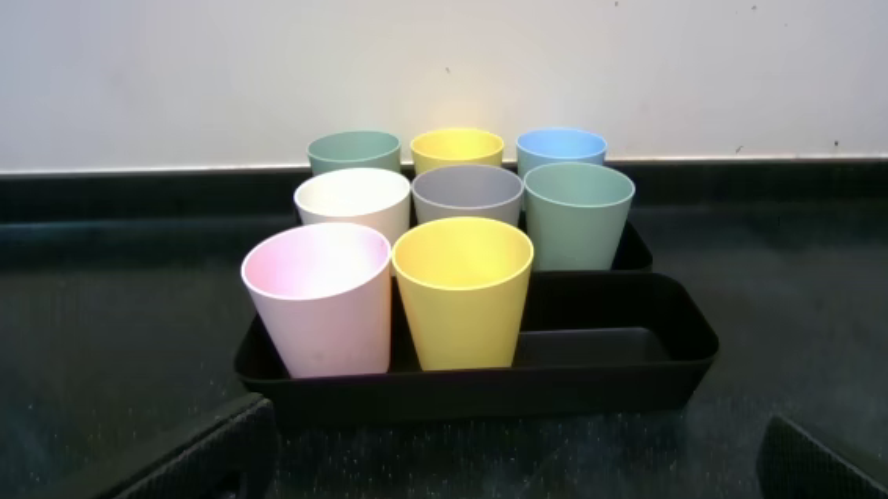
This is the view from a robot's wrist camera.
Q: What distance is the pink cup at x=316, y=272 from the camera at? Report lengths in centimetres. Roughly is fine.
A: 30 cm
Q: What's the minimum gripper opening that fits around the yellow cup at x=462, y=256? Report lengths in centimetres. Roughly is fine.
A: 6 cm
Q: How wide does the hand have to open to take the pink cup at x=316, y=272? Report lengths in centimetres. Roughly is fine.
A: 7 cm
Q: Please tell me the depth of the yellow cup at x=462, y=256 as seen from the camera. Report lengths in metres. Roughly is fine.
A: 0.31 m
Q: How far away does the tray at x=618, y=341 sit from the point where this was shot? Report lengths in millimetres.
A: 343 mm
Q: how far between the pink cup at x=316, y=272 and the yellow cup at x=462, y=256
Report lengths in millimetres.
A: 86 mm
